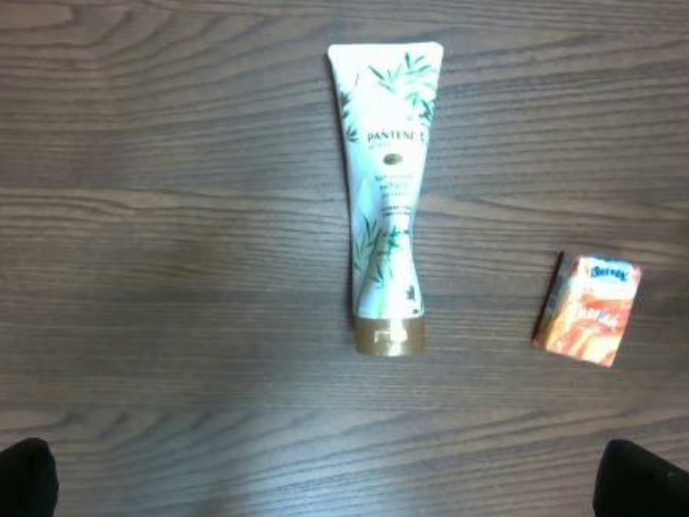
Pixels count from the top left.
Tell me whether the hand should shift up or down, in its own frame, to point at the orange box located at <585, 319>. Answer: Down.
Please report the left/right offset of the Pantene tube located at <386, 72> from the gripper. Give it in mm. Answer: Right 48 millimetres.
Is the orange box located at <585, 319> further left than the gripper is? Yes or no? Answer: No.
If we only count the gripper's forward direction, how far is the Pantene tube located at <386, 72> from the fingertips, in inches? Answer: Approx. 11.9 inches.
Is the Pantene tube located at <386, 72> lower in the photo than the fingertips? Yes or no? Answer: No.
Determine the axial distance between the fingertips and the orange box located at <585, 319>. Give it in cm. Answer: Approx. 24.7 centimetres.
